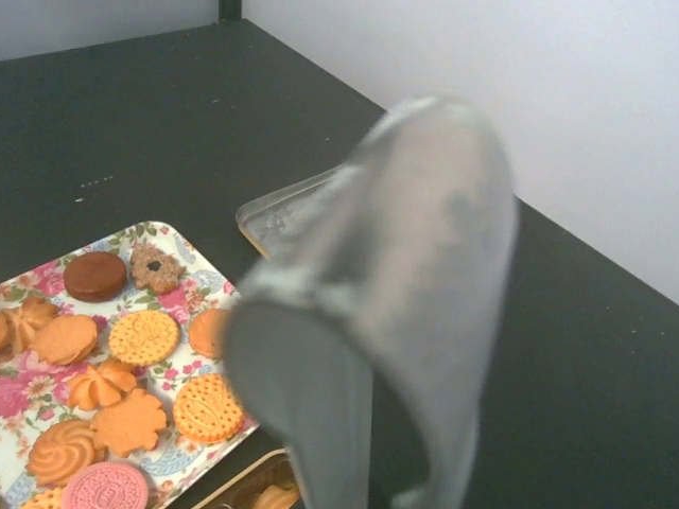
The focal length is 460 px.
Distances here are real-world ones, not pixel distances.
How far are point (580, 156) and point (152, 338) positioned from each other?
1.557 ft

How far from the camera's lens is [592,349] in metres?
0.419

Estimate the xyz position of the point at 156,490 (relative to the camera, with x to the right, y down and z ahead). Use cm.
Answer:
(-11.2, 14.5, 28.7)

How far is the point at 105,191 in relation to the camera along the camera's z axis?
0.459 meters

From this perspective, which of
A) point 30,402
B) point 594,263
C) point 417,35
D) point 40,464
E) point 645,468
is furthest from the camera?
point 417,35

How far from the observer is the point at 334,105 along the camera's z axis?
63.8cm

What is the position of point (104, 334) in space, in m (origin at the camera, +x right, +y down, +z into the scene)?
(-0.174, 0.060, 0.353)

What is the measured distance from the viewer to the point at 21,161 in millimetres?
470

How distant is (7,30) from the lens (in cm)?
61.6

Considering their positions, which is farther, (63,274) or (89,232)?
(89,232)

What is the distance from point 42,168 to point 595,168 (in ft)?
1.903

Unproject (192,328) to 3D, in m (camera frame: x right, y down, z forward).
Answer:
(-0.112, 0.057, 0.362)

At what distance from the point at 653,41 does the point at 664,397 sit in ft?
1.083

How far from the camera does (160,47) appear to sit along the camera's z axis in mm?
669

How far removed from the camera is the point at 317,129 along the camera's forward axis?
0.590 m

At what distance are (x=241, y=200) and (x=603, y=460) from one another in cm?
40.0

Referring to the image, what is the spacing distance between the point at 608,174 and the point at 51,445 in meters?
0.555

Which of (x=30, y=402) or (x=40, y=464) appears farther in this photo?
(x=30, y=402)

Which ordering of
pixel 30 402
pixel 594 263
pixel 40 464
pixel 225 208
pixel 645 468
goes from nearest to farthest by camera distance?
pixel 40 464
pixel 30 402
pixel 645 468
pixel 225 208
pixel 594 263

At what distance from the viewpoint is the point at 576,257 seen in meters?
0.507

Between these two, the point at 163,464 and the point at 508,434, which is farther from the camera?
the point at 508,434

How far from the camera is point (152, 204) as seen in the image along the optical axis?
0.457 metres

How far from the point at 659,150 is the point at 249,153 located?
0.438 meters
